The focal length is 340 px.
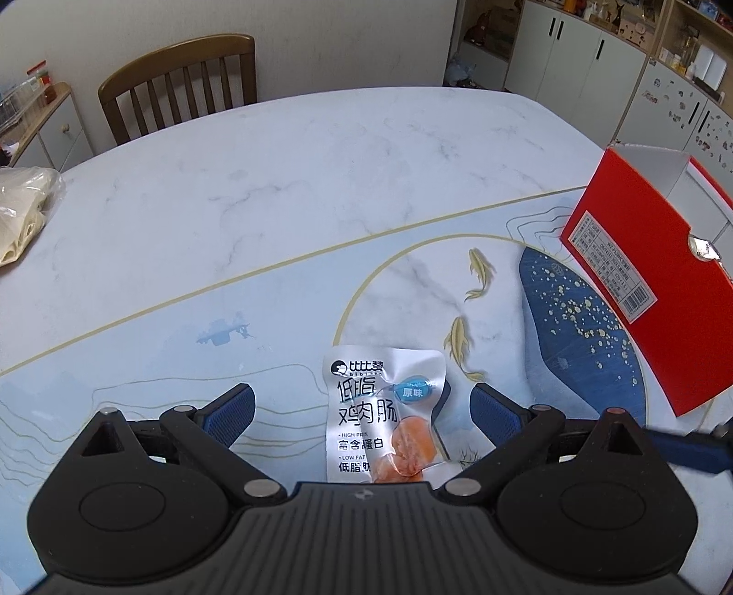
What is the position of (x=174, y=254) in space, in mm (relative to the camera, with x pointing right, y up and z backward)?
(-154, 41, -247)

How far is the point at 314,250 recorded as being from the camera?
25.7 centimetres

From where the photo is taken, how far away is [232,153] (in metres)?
0.330

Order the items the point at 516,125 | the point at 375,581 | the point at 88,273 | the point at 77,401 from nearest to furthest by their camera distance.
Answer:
the point at 375,581, the point at 77,401, the point at 88,273, the point at 516,125

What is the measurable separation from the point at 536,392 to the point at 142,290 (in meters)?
0.296

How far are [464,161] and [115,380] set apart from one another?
389 mm

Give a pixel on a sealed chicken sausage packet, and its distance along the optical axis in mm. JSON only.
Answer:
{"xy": [385, 417], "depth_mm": 173}

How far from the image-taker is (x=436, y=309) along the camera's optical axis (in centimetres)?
23.5

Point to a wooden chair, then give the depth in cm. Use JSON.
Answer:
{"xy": [179, 60], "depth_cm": 65.9}

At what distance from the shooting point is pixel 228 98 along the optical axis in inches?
33.18

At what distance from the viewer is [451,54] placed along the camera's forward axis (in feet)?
7.829

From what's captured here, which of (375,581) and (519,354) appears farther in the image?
(519,354)

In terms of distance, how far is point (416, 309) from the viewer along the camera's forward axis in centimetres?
23.4

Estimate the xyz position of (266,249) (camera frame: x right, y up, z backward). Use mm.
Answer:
(-75, 42, -255)

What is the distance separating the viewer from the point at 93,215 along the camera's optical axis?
27.1cm

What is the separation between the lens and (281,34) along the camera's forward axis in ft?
2.558

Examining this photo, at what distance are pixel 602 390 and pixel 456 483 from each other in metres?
0.216

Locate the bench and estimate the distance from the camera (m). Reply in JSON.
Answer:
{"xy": [284, 192], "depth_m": 0.294}

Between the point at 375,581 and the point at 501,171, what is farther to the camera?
the point at 501,171

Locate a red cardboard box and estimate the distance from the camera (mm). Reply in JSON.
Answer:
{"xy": [642, 275], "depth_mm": 208}

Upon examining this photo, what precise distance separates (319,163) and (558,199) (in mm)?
266

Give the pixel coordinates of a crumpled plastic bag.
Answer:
[23,206]
